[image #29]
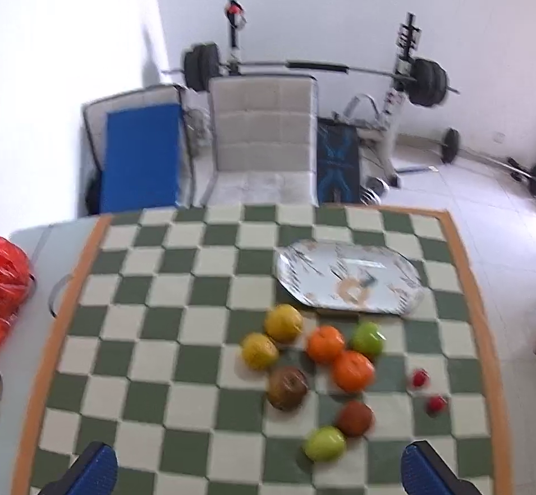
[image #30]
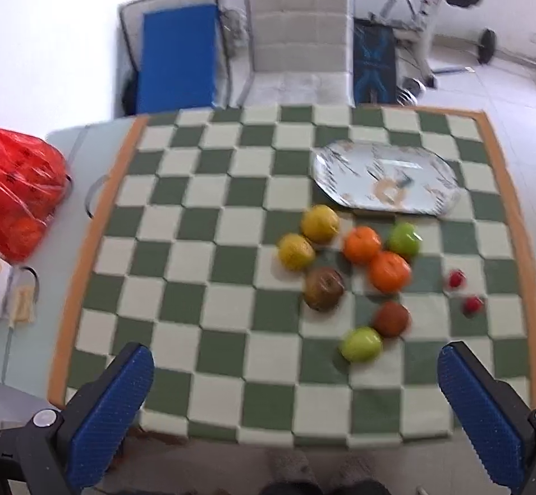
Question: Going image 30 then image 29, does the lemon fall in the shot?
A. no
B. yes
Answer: B

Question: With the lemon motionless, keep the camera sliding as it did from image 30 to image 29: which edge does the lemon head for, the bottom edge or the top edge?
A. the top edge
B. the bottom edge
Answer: B

